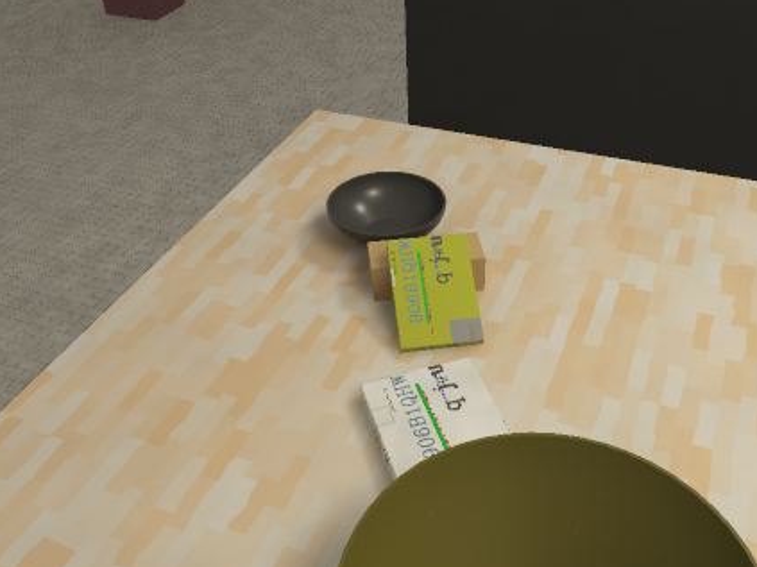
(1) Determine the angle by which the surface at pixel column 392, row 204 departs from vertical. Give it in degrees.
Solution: 55
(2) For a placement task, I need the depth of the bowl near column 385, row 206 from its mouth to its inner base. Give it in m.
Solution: 0.027
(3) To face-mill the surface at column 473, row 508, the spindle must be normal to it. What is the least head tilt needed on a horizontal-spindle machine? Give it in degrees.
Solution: 37
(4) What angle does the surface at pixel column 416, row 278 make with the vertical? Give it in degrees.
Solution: 63
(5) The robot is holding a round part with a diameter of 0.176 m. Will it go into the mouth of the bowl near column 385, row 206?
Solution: Nope.
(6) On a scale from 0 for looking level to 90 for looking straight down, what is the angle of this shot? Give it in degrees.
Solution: 38
